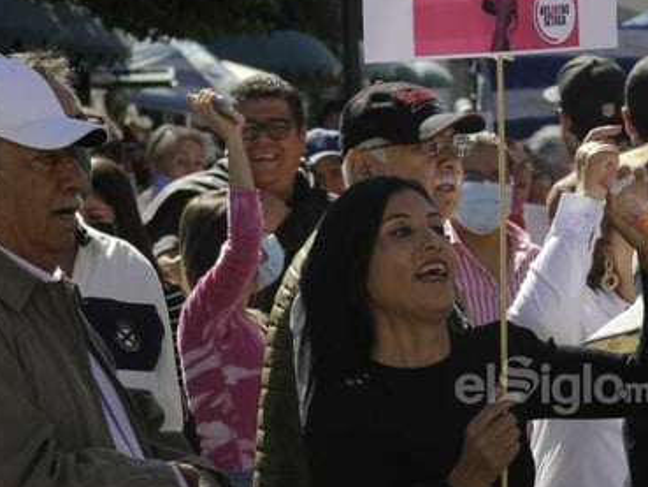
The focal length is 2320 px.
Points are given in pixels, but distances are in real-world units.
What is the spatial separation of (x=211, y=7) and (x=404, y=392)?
1773 centimetres

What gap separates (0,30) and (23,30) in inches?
8.3

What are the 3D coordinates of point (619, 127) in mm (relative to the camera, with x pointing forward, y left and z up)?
(7332, -936, 368)

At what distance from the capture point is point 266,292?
287 inches

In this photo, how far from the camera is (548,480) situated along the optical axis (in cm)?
588

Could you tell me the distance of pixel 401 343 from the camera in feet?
16.0

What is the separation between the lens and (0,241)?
460 cm

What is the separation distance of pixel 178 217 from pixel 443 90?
3042 cm

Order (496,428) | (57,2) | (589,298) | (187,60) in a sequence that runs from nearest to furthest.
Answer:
(496,428)
(589,298)
(57,2)
(187,60)

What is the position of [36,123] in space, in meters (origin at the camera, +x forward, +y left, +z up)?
(4.61, 0.57, 0.24)

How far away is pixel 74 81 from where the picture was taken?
6.74 metres

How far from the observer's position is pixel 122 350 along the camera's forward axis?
5.46 metres

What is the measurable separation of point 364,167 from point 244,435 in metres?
1.07

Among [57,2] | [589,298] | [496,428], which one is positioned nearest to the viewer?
[496,428]

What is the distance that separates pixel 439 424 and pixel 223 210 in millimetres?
2381

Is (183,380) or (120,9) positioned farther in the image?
(120,9)

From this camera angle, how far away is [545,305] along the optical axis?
5.81 metres

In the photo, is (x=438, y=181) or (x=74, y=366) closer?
(x=74, y=366)

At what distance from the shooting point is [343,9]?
649 inches

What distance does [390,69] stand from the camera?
30.2m

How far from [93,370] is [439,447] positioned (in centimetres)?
72

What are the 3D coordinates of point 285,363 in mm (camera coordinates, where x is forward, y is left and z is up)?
(5318, 88, -273)

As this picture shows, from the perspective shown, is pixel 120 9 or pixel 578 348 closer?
pixel 578 348
